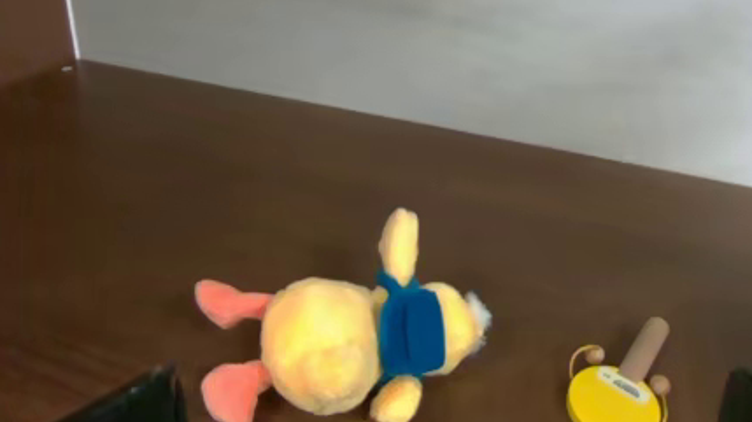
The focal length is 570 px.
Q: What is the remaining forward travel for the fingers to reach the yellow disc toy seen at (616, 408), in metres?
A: around 0.158 m
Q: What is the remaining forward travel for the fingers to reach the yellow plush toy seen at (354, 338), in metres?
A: around 0.143 m
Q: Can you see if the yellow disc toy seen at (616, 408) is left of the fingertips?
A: no
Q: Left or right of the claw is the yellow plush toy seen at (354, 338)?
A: left
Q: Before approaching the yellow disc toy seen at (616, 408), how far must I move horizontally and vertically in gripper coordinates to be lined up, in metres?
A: right by 0.088 m / down by 0.167 m
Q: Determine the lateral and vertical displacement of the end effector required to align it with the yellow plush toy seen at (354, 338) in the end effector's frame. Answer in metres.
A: left by 0.048 m / down by 0.107 m
